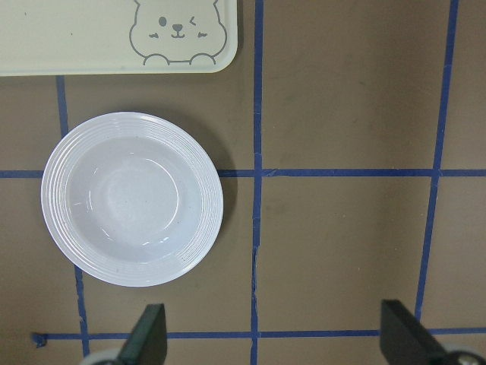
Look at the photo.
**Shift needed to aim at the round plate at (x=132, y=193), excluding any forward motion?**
left 159 mm, up 10 mm

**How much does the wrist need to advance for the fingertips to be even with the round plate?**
302 mm

